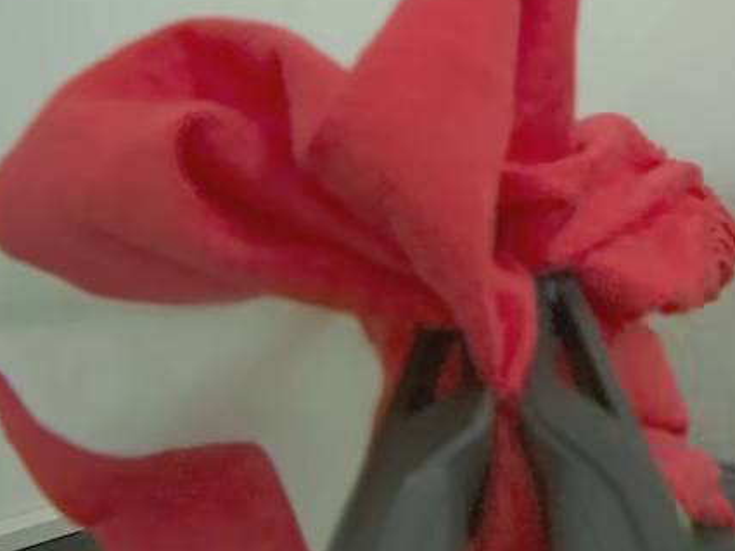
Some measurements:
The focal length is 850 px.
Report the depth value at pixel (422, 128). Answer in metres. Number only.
0.085
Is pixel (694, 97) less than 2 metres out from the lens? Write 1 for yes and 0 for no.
1
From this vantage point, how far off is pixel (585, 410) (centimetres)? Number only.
8.1
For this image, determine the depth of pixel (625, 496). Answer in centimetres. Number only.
7.0
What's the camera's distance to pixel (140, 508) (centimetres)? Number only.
13.5
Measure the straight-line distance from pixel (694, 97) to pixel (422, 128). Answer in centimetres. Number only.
84.9
